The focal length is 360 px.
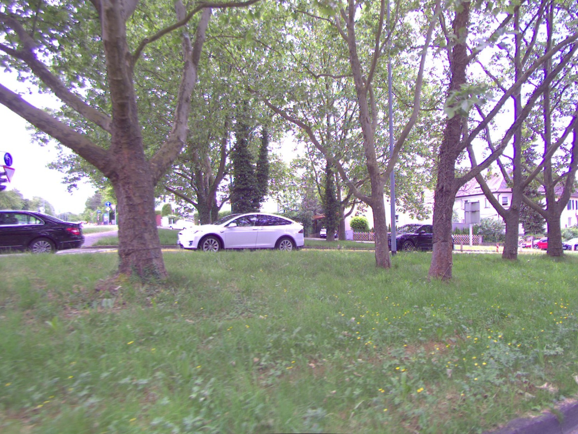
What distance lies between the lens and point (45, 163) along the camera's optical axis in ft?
63.2

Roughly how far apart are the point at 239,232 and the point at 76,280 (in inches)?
287

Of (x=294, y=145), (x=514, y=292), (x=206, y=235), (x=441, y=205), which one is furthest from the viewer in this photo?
(x=294, y=145)

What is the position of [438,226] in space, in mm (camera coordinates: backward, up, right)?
(-8070, -221, 3469)

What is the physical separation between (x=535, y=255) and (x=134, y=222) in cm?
1505

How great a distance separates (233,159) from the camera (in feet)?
95.9

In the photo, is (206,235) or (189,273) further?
(206,235)

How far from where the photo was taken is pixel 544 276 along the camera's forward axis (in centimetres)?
812

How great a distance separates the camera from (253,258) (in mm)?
9854

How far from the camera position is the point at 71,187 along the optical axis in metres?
20.4

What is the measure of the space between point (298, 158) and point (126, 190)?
2905 cm

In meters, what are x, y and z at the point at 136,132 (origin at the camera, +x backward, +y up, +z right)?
(-6.28, 1.39, -2.61)

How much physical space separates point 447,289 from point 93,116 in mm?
7277

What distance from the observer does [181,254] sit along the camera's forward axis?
32.5 feet

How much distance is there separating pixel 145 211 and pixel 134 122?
1500mm

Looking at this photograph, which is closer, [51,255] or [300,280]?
[300,280]

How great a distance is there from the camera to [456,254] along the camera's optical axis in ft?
46.2

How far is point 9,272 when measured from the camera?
22.4 ft

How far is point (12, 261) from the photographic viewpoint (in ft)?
25.7

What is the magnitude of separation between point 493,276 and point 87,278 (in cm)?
836

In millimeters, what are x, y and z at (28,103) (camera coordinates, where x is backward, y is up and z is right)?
(-5496, 1617, -3851)

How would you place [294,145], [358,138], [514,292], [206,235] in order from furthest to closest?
[294,145] → [206,235] → [358,138] → [514,292]
